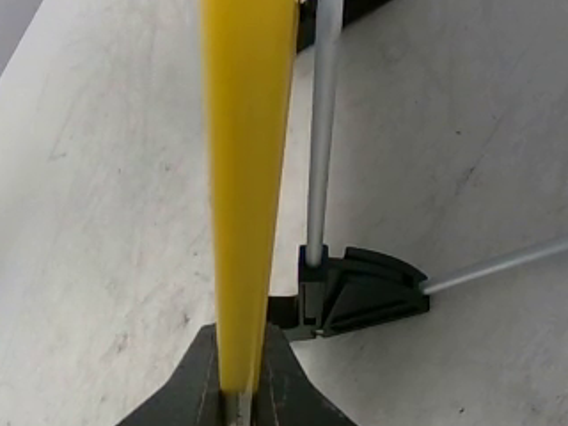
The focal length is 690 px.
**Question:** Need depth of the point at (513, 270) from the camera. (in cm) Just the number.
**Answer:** 21.0

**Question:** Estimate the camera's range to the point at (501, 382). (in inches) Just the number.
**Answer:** 7.8

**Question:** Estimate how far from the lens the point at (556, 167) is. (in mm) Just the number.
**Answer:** 215

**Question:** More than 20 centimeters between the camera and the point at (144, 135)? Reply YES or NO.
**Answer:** YES.

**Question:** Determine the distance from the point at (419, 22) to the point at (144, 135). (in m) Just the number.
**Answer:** 0.195

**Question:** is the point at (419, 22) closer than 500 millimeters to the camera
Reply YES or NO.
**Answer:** YES.

